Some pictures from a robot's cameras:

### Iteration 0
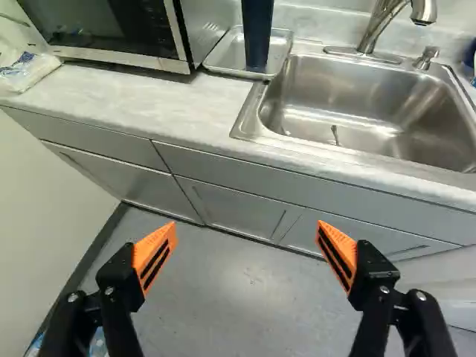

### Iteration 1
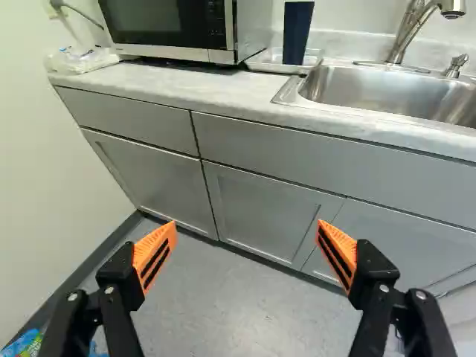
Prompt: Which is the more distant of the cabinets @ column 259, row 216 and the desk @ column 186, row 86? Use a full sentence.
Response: As for the cabinets @ column 259, row 216 and the desk @ column 186, row 86, the farther away is the cabinets.

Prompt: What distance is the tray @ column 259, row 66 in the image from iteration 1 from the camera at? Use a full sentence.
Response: From the look of it, the tray @ column 259, row 66 in the image from iteration 1 is 58.5 centimeters from the camera.

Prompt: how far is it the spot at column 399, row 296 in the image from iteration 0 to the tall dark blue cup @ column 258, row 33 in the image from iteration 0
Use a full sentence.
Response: Measured in 3D, the distance from the spot at column 399, row 296 in the image from iteration 0 to the tall dark blue cup @ column 258, row 33 in the image from iteration 0 is 63.2 centimeters.

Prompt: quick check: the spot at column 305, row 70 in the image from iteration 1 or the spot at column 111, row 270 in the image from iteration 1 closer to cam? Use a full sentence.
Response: Weighing the spot at column 305, row 70 in the image from iteration 1 against the spot at column 111, row 270 in the image from iteration 1 for camera distance, the nearer is the spot at column 111, row 270 in the image from iteration 1.

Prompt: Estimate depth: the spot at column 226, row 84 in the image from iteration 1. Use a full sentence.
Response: The camera sees the spot at column 226, row 84 in the image from iteration 1 at a depth of 51.8 centimeters.

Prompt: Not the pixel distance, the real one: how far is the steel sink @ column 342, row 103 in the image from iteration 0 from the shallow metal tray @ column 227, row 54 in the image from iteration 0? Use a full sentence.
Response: The segment joining the steel sink @ column 342, row 103 in the image from iteration 0 and the shallow metal tray @ column 227, row 54 in the image from iteration 0 has a length of 47.6 centimeters.

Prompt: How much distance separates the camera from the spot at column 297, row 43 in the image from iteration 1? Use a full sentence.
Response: The distance from the camera to the spot at column 297, row 43 in the image from iteration 1 is 57.0 centimeters.

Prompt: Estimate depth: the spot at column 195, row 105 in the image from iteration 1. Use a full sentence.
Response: From the lens, the spot at column 195, row 105 in the image from iteration 1 is about 45.8 centimeters away.

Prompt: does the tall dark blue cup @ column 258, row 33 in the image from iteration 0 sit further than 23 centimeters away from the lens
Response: yep

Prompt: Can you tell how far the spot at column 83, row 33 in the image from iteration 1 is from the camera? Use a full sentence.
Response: The depth of the spot at column 83, row 33 in the image from iteration 1 is 72.1 centimeters.

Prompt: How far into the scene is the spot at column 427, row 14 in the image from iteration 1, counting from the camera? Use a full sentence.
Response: The depth of the spot at column 427, row 14 in the image from iteration 1 is 47.0 centimeters.

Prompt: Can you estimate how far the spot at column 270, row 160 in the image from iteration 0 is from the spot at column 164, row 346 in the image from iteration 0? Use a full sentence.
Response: The spot at column 270, row 160 in the image from iteration 0 lies at a distance from the spot at column 164, row 346 in the image from iteration 0 of about 111.5 centimeters.

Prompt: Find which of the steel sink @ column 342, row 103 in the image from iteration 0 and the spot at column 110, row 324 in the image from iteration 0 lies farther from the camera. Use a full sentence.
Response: From the camera's viewpoint, the farther of the steel sink @ column 342, row 103 in the image from iteration 0 and the spot at column 110, row 324 in the image from iteration 0 is the steel sink @ column 342, row 103 in the image from iteration 0.

